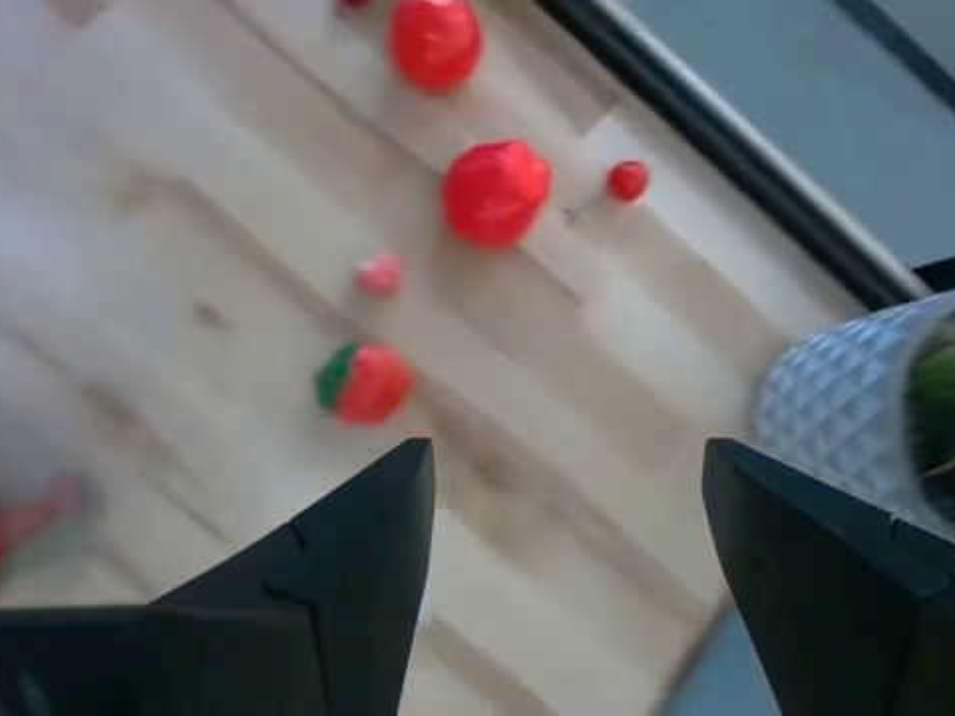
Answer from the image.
- If the photo were flipped horizontally, which side would the potted plant be on, right or left?
- left
- Suppose the strawberry at column 365, row 382 gets towed away from the potted plant. Which side of the strawberry at column 365, row 382 is at the front, left or right?
- left
